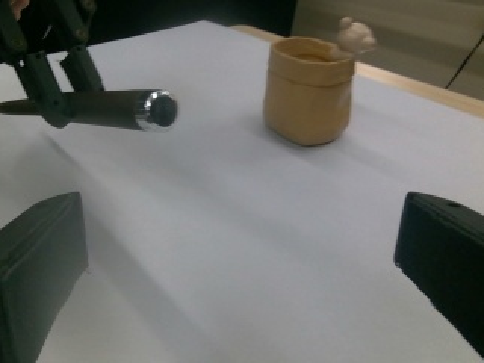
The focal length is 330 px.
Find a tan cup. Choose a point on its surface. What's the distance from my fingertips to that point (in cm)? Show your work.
Where the fingertips would meet: pixel (235, 200), depth ≈ 11.2 cm
Tan cup: pixel (309, 83), depth ≈ 27.6 cm
Ahead = object depth − fingertip depth = 27.6 − 11.2 = 16.4 cm
Right of the fingertips ≈ 7.5 cm
Down from the fingertips ≈ -8.8 cm
Distance = √(ahead² + right² + down²) = √(16.4² + 7.5² + (-8.8)²) = 20.1 cm
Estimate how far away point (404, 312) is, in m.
0.18
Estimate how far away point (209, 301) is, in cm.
19.1
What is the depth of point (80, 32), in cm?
20.1
